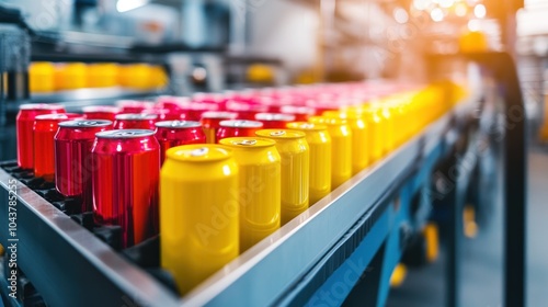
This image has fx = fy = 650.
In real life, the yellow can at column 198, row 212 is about 125 mm long.
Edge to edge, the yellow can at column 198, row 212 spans 67 mm.
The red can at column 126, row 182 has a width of 61 mm.
